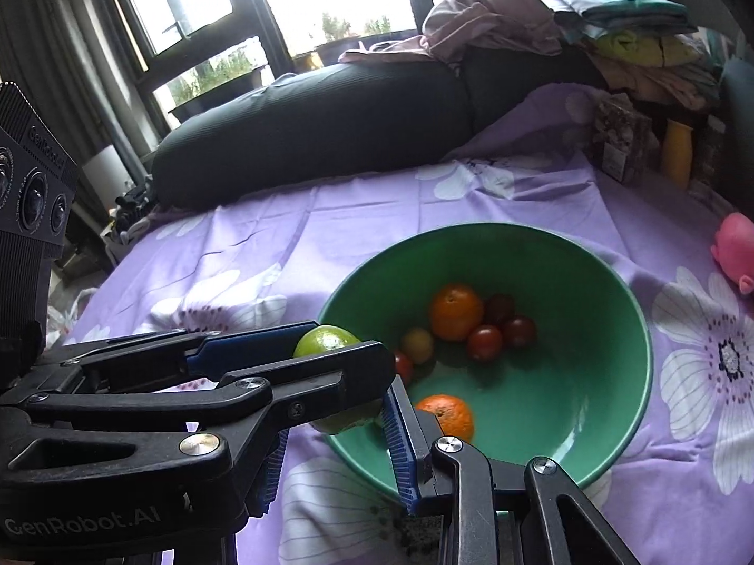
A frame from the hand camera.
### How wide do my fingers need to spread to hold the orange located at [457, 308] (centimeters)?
4.3 cm

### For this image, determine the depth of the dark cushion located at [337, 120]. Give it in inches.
20.4 in

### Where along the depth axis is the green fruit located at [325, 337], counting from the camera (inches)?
4.7 in

